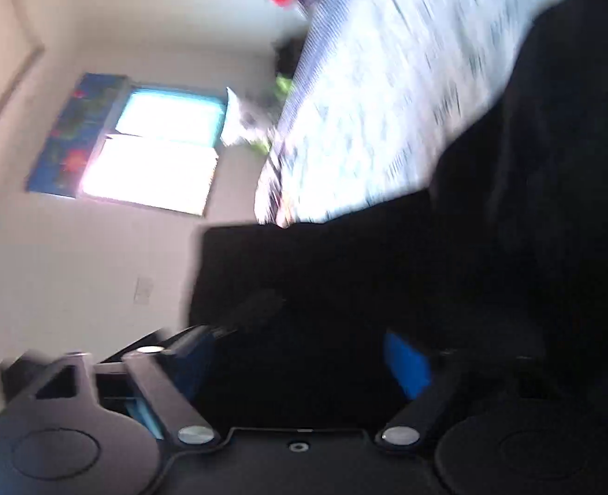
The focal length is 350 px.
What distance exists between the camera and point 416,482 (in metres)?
0.046

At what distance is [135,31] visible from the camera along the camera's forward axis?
237.7cm

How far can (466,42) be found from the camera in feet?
0.630

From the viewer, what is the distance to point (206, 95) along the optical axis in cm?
258.1

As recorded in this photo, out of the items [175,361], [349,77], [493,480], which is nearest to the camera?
[493,480]

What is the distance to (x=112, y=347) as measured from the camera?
1.995 metres

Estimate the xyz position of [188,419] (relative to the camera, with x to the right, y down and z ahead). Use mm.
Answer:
(-24, 36, 63)

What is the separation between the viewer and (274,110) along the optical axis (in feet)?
7.460

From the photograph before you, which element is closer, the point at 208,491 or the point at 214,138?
the point at 208,491

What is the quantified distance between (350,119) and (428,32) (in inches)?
8.42

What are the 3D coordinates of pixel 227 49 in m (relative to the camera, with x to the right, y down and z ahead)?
(-0.676, -1.762, 2.647)

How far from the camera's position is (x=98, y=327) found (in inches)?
78.76

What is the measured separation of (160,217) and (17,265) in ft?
4.134

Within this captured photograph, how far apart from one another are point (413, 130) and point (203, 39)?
3.010 metres

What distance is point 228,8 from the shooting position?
221.2 cm

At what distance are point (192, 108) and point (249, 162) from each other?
734mm

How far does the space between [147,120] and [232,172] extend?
89.9cm

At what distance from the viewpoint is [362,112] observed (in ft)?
1.347

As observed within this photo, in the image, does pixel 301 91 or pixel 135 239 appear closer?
pixel 301 91

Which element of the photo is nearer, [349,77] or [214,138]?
[349,77]

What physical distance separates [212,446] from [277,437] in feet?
0.042

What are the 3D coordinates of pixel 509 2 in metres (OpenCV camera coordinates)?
(0.125, -0.150, 0.141)

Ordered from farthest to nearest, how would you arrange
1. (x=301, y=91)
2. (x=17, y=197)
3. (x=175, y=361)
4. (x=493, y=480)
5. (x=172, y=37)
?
(x=172, y=37) > (x=17, y=197) > (x=301, y=91) > (x=175, y=361) > (x=493, y=480)
